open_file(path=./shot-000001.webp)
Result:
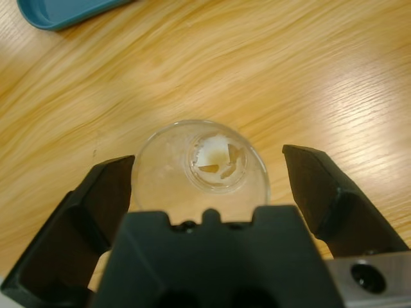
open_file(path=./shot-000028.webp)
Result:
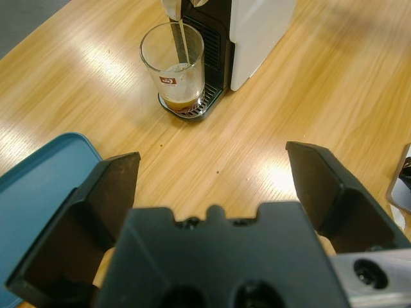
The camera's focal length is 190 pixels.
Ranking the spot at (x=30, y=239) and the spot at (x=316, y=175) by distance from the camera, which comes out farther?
the spot at (x=30, y=239)
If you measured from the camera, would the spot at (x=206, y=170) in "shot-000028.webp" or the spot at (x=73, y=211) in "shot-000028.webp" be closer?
the spot at (x=73, y=211) in "shot-000028.webp"
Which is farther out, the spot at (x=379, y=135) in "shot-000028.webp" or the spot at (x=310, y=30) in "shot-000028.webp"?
the spot at (x=310, y=30) in "shot-000028.webp"
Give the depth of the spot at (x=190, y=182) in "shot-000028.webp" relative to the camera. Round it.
approx. 28 centimetres
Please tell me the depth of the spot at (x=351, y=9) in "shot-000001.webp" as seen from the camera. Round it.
approx. 13 centimetres
